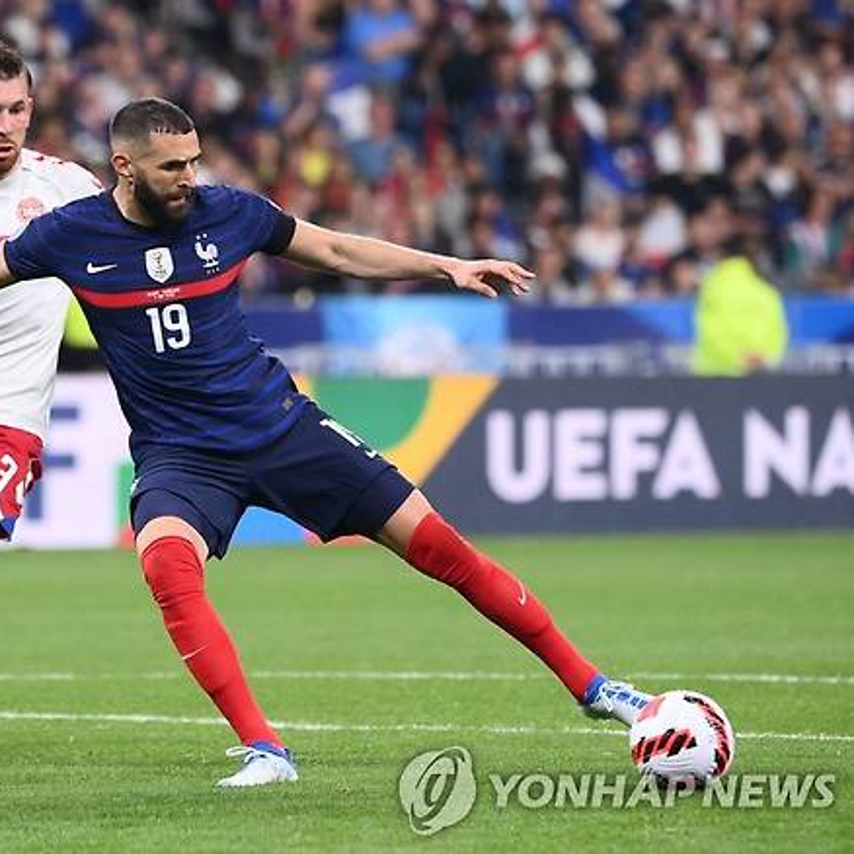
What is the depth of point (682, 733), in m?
15.789
